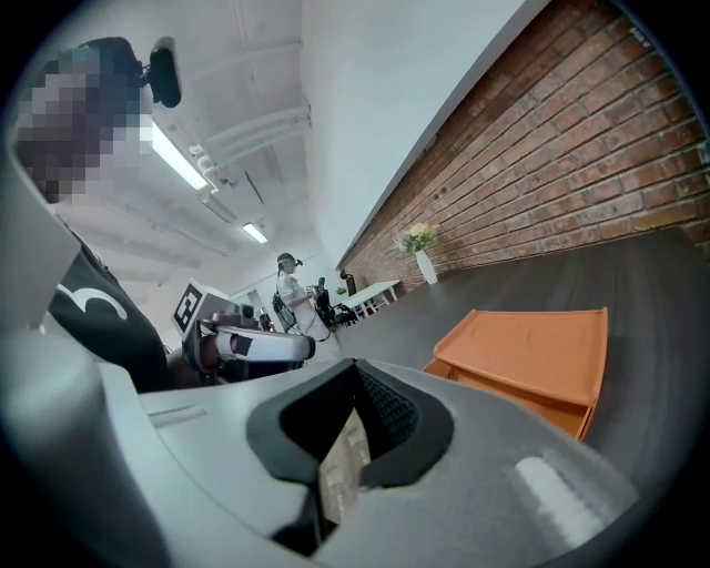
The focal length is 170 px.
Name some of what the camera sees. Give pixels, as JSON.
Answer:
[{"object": "box", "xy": [531, 352]}]

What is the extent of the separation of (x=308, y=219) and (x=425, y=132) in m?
4.564

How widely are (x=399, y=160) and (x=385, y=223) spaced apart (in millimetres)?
725

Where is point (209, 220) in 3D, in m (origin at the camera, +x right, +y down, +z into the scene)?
(-3.103, -1.306, 2.763)

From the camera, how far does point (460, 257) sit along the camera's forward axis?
880 millimetres

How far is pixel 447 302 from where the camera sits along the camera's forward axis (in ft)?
1.999

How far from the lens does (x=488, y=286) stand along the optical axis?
0.525m

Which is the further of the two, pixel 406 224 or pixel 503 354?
pixel 406 224

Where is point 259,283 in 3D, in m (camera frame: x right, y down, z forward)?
(-2.880, 0.044, 4.587)

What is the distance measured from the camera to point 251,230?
10.352 feet

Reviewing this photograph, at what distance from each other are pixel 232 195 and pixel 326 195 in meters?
1.386

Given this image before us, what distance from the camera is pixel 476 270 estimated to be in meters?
0.746

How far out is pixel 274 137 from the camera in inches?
54.70

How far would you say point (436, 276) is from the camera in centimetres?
103.7

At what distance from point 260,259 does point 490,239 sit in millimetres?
5312

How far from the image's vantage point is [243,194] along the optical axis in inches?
80.69

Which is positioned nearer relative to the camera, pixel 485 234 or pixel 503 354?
pixel 503 354

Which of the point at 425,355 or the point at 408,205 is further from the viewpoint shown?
the point at 408,205
